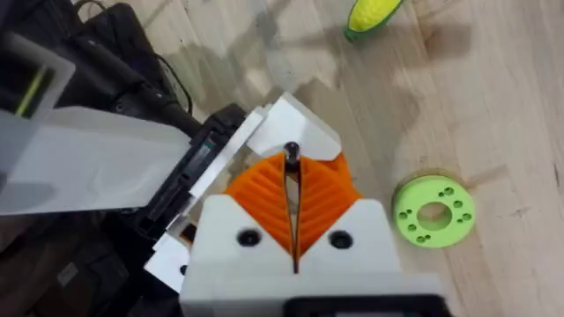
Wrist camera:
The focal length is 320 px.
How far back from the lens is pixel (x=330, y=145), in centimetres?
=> 21.5 cm
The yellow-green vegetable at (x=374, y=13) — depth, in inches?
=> 12.2 in
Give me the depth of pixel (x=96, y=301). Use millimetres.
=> 1627 mm
